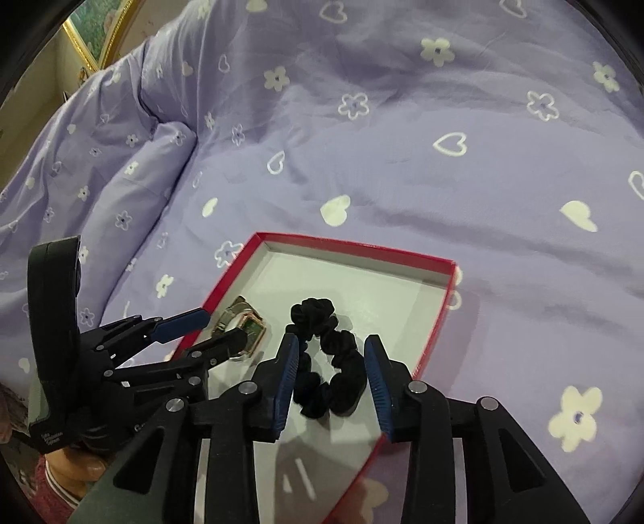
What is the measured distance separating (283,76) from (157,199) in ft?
1.38

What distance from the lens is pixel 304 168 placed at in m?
0.30

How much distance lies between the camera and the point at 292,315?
18.5 centimetres

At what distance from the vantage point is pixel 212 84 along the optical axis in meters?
0.35

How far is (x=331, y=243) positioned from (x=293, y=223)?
91 millimetres

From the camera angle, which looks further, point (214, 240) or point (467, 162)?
point (214, 240)

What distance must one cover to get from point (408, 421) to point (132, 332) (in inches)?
7.57

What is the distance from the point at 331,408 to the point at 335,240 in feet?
0.42

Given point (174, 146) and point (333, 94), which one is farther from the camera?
point (174, 146)

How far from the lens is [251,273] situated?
0.27m

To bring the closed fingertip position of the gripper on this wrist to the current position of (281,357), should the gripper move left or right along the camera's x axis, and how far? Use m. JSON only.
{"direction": "left", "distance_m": 0.021}

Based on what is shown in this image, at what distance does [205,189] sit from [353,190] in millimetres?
323

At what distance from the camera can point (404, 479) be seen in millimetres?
105

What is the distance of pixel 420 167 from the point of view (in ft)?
0.70

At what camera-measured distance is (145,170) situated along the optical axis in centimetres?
44.4

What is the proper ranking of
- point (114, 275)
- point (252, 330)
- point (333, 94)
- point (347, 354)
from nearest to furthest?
point (347, 354), point (252, 330), point (333, 94), point (114, 275)

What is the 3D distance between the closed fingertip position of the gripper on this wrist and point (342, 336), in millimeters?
32

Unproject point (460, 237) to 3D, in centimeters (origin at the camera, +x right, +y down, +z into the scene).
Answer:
(10.4, -3.1, 17.2)

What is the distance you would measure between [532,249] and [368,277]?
135mm

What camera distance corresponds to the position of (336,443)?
0.14 meters

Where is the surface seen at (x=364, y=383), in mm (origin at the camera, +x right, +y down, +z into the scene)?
(24, 69, 148)

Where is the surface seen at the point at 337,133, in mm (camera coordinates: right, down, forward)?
(13, -186, 284)

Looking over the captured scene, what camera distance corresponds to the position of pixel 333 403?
0.14 metres

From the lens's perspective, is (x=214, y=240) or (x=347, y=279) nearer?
(x=347, y=279)

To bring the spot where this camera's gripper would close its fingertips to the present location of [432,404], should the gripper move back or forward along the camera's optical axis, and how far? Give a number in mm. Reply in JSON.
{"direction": "back", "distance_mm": 61}

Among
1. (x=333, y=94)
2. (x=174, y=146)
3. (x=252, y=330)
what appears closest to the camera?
(x=252, y=330)

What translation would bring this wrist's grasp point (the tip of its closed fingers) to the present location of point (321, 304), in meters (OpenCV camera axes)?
(-0.005, -0.017, 0.045)
